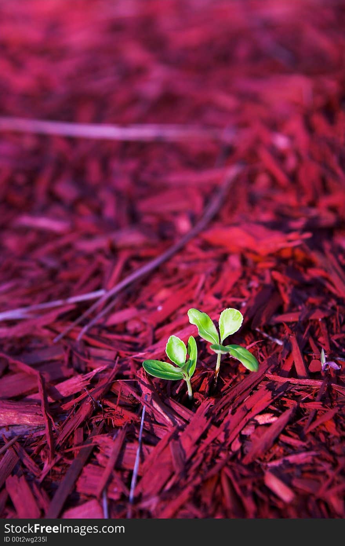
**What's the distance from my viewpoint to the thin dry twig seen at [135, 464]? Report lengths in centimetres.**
about 23.7 centimetres

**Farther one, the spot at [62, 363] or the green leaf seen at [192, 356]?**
the spot at [62, 363]

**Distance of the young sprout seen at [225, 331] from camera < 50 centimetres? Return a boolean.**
true

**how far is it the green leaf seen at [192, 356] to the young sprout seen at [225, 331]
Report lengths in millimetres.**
about 18 millimetres

